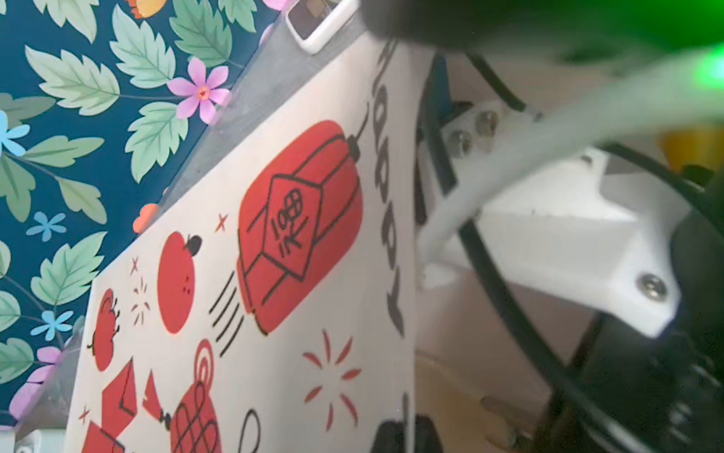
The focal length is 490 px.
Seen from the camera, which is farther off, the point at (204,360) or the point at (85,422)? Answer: point at (85,422)
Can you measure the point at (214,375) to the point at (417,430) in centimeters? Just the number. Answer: 10.3
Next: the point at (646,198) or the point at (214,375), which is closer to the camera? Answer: point at (646,198)
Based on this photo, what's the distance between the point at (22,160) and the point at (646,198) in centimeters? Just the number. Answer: 47.1
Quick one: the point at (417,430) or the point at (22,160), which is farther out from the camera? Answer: point at (22,160)
